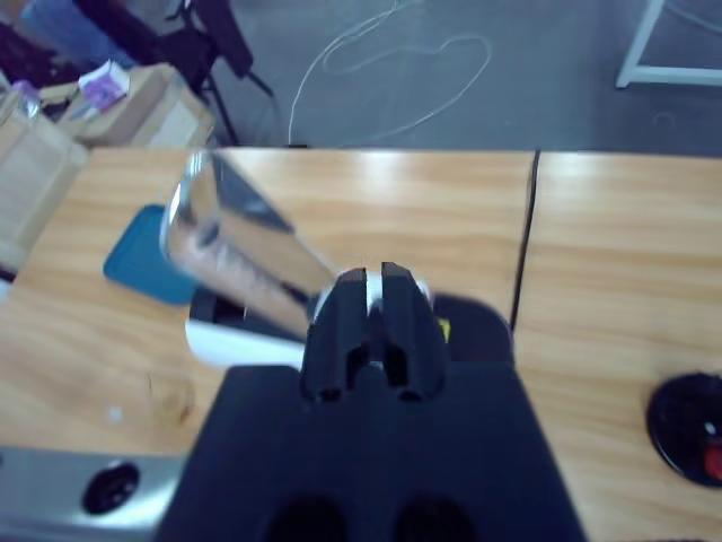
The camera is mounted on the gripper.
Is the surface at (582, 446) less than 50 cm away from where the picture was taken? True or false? True.
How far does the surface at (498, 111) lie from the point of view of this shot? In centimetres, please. 156.4 cm.
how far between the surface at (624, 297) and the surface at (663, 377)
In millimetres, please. 98 mm.
